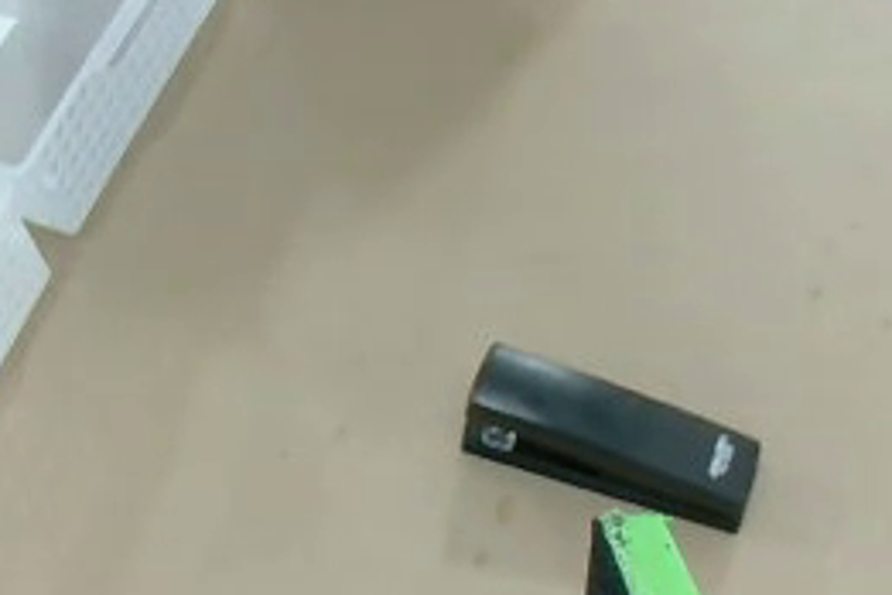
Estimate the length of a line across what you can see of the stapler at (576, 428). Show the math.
Real span ~ 11.3 cm
Edge pixels: (469, 393), (751, 487)
Apparent span = sqrt((751 - 469)**2 + (487 - 393)**2) = 297 px
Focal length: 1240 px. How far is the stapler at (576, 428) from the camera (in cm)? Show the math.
Distance from the camera = focal length * real span / apparent span = 1240 * 11.3 / 297 = 47.2 cm
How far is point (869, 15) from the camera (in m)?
0.58
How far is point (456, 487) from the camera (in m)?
0.50
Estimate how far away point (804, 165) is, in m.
0.54
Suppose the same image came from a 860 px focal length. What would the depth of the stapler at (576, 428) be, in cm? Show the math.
Distance from the camera = focal length * real span / apparent span = 860 * 11.3 / 297 = 32.7 cm
